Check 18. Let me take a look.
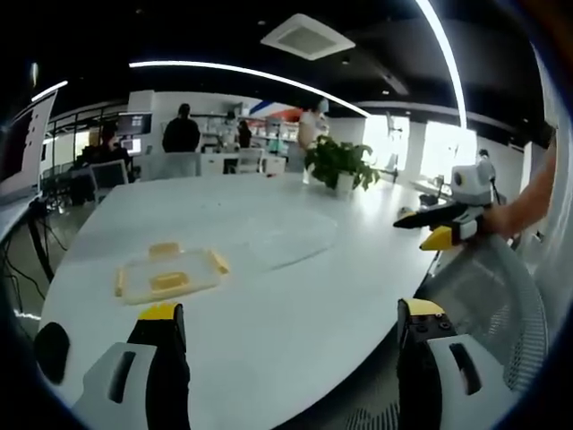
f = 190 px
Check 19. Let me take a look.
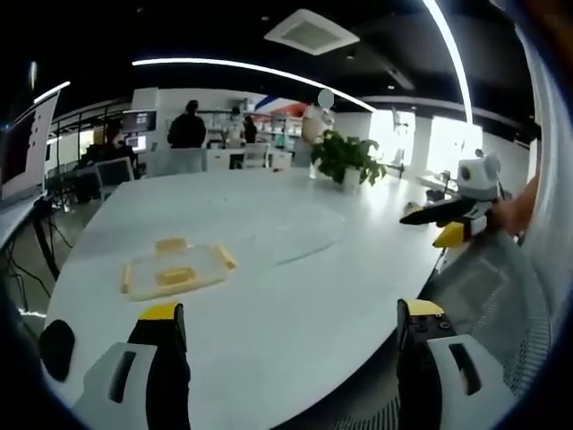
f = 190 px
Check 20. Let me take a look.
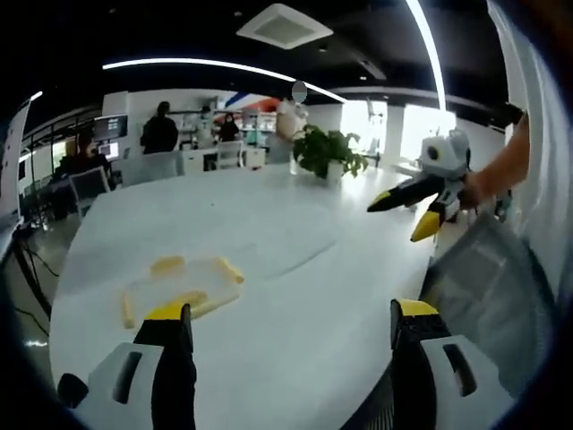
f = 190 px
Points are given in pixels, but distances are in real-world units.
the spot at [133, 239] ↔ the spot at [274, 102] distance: 6394mm
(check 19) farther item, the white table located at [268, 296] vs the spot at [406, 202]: The spot at [406, 202]
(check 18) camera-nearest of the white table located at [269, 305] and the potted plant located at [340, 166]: The white table
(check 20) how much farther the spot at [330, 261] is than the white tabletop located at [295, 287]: 69mm
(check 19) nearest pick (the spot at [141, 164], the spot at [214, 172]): The spot at [214, 172]
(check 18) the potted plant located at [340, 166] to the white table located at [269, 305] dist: 725mm
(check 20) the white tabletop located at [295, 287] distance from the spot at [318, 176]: 691mm
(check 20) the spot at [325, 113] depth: 5594mm
